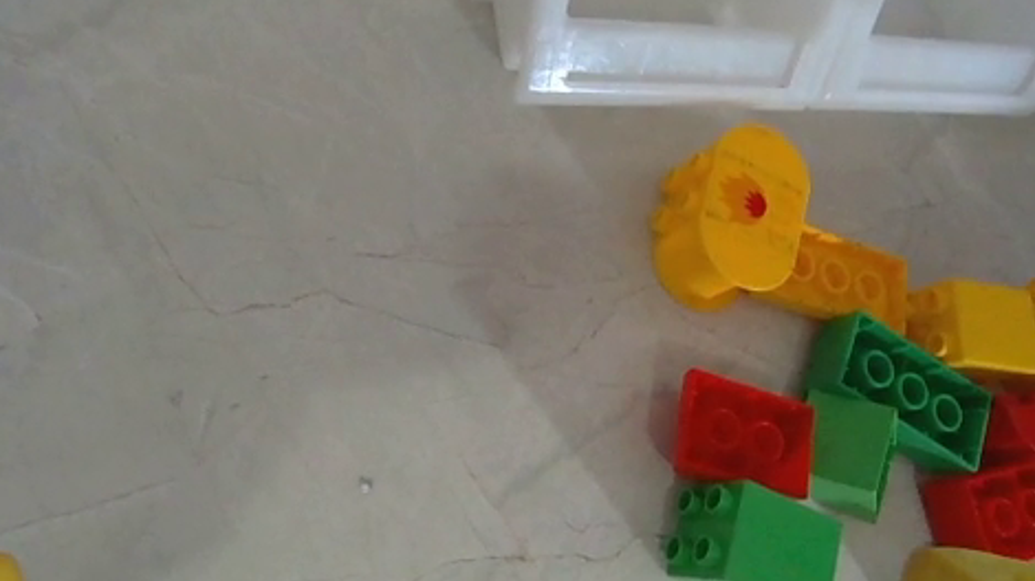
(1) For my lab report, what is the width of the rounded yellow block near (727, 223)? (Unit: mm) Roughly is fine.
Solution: 50 millimetres
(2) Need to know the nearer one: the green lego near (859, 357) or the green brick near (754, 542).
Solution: the green brick
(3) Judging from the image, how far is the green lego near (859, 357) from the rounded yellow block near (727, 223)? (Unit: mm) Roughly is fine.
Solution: 71 millimetres
